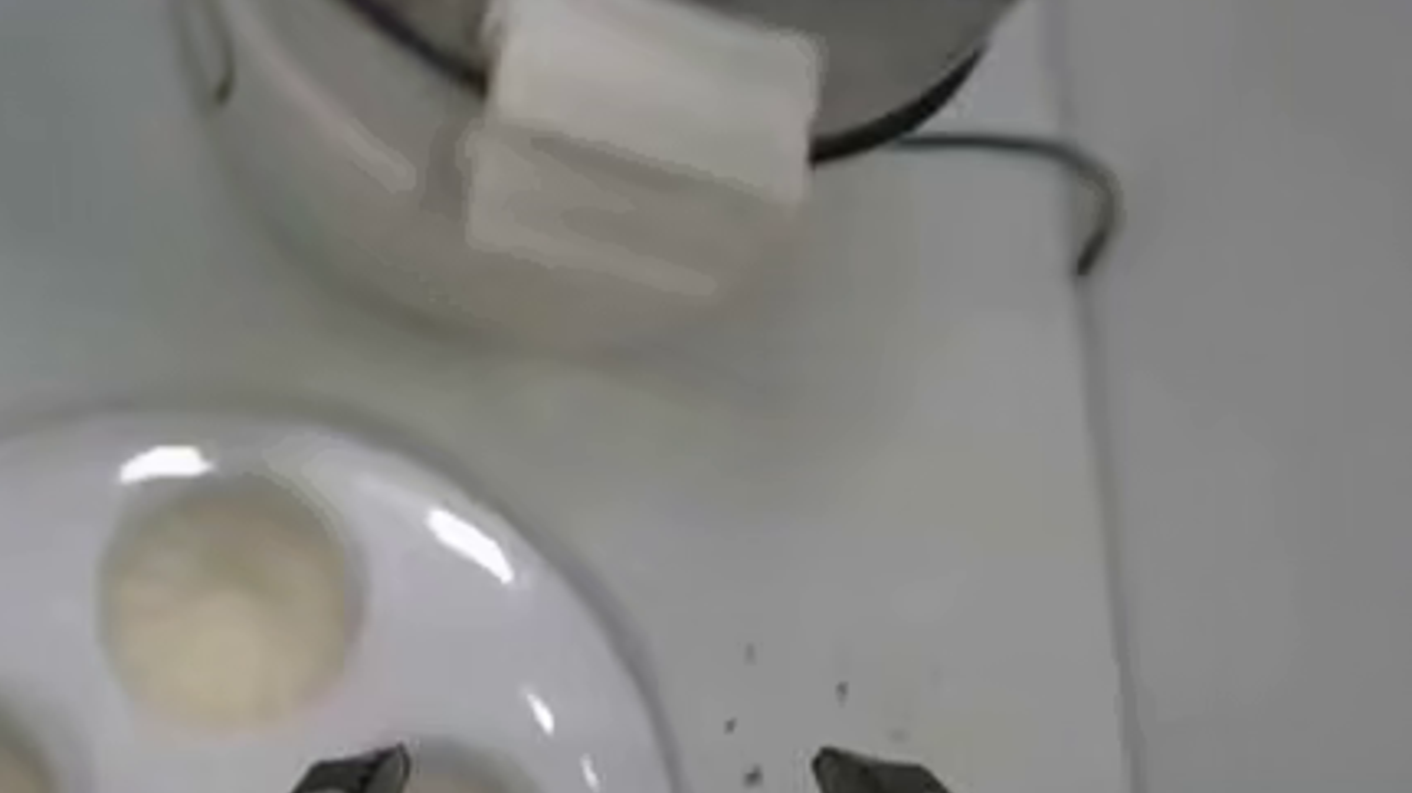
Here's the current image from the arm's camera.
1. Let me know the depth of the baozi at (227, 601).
36.4cm from the camera.
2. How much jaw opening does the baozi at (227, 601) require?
Something like 8.3cm.
